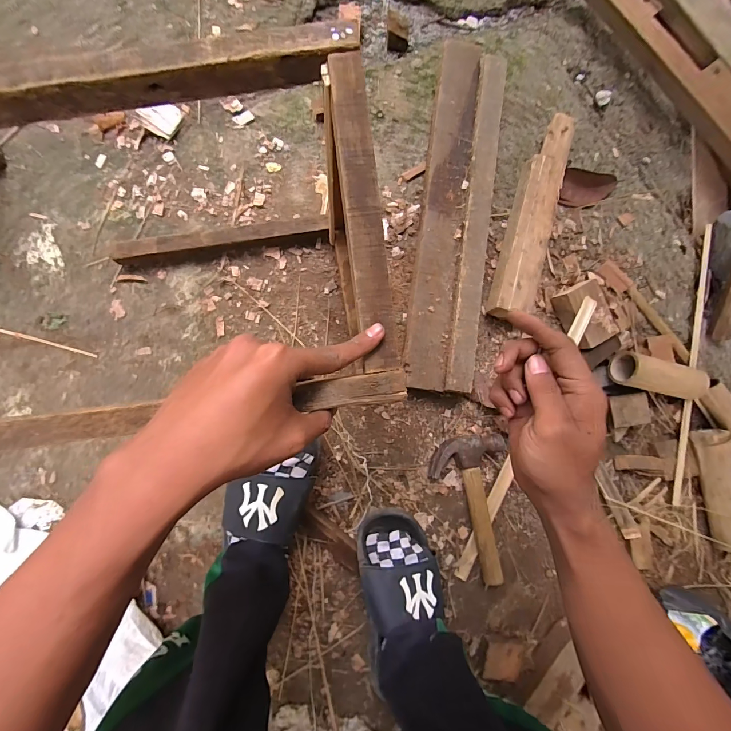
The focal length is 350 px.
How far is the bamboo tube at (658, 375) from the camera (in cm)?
56.8
